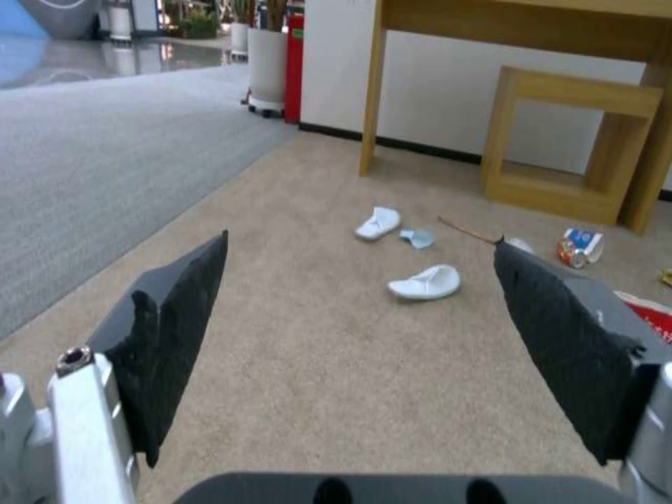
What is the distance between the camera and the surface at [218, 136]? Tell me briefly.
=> 6.8 feet, roughly.
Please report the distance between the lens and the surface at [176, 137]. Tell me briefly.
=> Around 6.4 feet.
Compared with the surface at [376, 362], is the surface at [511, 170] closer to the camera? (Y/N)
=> N
